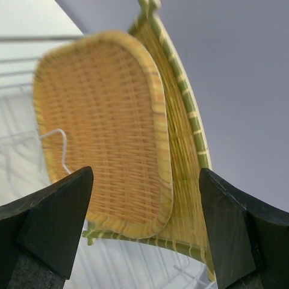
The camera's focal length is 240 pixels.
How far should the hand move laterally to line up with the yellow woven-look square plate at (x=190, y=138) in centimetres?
Right by 3.5 centimeters.
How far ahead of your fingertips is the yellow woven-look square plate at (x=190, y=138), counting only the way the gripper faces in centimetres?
Approximately 4.3 centimeters.
